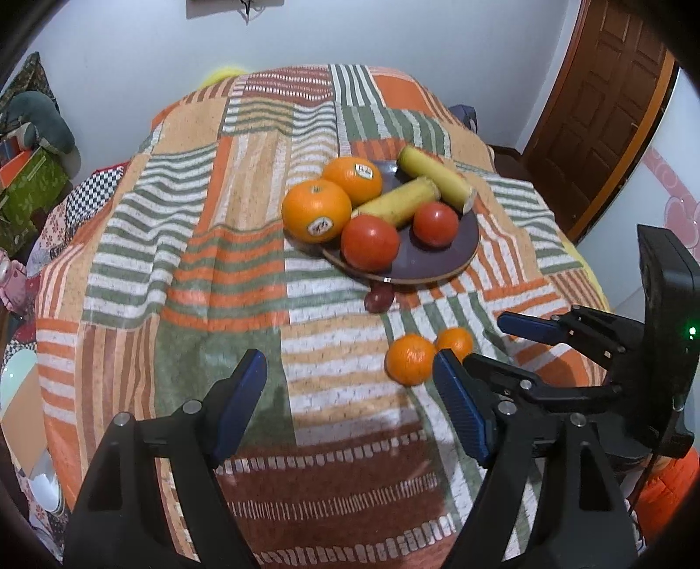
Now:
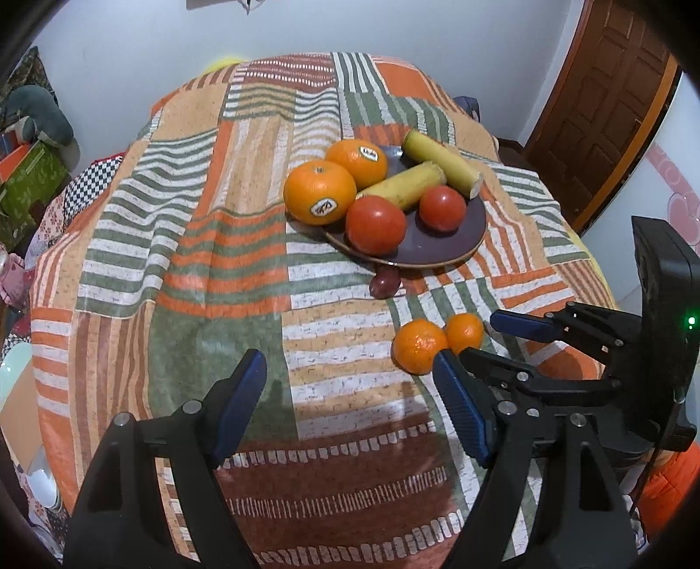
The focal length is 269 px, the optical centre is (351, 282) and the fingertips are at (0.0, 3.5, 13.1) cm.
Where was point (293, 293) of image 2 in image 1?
[292, 309]
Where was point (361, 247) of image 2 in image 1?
[356, 265]
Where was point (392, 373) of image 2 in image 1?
[385, 384]
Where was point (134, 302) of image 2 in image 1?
[138, 315]
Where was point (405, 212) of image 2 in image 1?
[399, 229]
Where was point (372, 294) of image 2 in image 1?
[367, 309]
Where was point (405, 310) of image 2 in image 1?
[398, 325]
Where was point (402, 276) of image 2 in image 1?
[395, 291]
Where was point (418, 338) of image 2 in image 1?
[409, 351]
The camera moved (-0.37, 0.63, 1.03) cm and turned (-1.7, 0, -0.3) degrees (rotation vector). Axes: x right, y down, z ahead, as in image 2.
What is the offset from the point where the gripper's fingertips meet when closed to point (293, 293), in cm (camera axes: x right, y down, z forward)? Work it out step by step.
Match in image 1: (292, 309)
Lens distortion: small
With the camera's turn undone = (292, 309) rotated by (1.7, 0, 0.3) degrees = (292, 301)
Parallax in y = 301 - 293 = 8 px, too small to triangulate
Estimated depth ≈ 21.3 cm
Right of the camera = (x - centre x) · depth / focal length = (293 - 351) · 21.3 / 269 = -4.6 cm
Down from the camera = (y - centre y) · depth / focal length = (293 - 282) · 21.3 / 269 = 0.9 cm
Offset = (right, down, depth) - fingertips = (-4.6, 0.9, 21.3) - (0.0, 3.5, 13.1) = (-4.6, -2.6, 8.2) cm
Between the fingers? no
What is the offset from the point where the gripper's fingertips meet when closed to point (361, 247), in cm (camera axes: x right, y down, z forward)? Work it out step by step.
Match in image 1: (356, 265)
Lens distortion: too large to triangulate
Estimated depth ≈ 21.2 cm
Right of the camera = (x - centre x) · depth / focal length = (361 - 351) · 21.2 / 269 = 0.8 cm
Down from the camera = (y - centre y) · depth / focal length = (247 - 282) · 21.2 / 269 = -2.8 cm
Offset = (right, down, depth) - fingertips = (0.8, -2.8, 21.2) - (0.0, 3.5, 13.1) = (0.8, -6.3, 8.1) cm
Between the fingers? no
